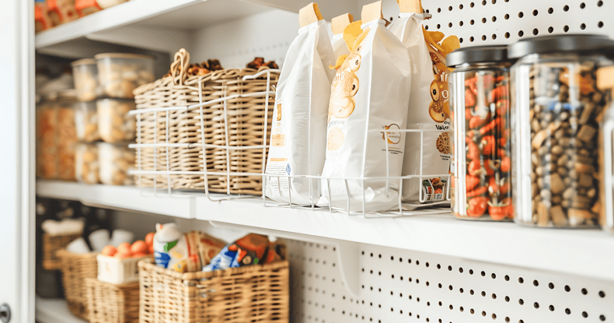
Of the black jar lid at pixel (477, 55) and the surface at (416, 146), the one nearer the lens is the black jar lid at pixel (477, 55).
Measured point to point, the container with dried fruit at pixel (481, 132) and the surface at (416, 146) are 0.188 metres apart.
Looking through the camera, the container with dried fruit at pixel (481, 132) is about 0.980 metres away.
The surface at (592, 209) has a depth from the camera of 0.893 metres.
From the viewpoint of this photo, the surface at (534, 99) is 0.910 metres away.
From the look of it, the surface at (589, 173) is 0.887 metres from the camera.
